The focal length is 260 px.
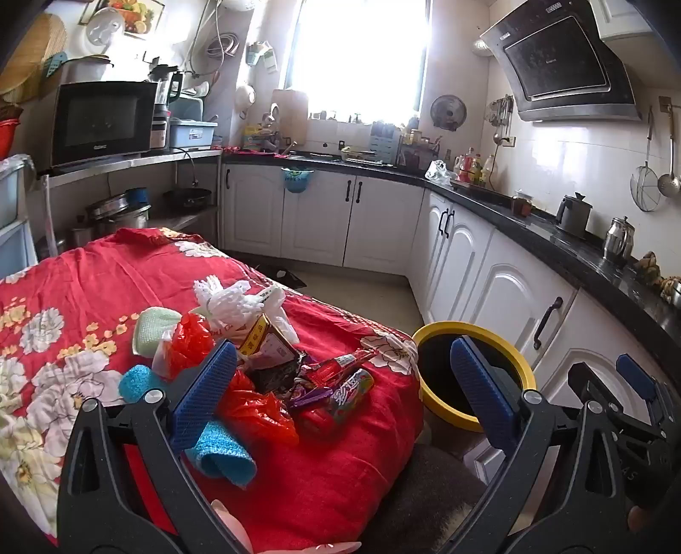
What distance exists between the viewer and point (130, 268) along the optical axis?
408mm

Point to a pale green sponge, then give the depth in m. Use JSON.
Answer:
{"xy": [153, 328], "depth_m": 0.252}

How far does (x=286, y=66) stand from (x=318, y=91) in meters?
0.368

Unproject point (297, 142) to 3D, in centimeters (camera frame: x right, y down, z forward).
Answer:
(-33.2, -99.7, 183.7)

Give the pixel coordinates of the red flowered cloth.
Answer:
(77, 273)

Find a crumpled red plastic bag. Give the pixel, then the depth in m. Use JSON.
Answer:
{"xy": [256, 409], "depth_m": 0.184}

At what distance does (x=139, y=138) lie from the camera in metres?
0.605

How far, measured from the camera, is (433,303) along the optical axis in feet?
3.801

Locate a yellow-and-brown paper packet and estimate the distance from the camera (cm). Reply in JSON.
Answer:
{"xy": [268, 345], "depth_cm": 24.3}

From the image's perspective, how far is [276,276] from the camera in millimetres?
1627

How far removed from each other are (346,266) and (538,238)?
4.304 ft

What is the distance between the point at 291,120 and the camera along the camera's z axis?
5.747ft

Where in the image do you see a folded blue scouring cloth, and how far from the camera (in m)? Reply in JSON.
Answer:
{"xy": [221, 452], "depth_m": 0.138}

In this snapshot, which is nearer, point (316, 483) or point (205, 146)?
point (316, 483)

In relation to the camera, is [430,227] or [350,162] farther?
[350,162]

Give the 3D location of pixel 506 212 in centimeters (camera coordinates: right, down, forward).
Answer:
(52.9, -18.8, 70.1)

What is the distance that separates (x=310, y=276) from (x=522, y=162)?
1569mm

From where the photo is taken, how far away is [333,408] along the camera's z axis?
223 millimetres

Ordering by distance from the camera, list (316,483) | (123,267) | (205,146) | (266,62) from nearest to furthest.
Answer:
(316,483) → (123,267) → (205,146) → (266,62)

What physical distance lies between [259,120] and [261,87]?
29.7cm

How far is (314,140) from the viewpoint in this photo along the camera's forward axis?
1.867m

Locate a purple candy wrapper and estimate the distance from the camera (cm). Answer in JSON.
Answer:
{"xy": [349, 388], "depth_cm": 24.9}

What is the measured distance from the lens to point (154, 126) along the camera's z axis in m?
0.781
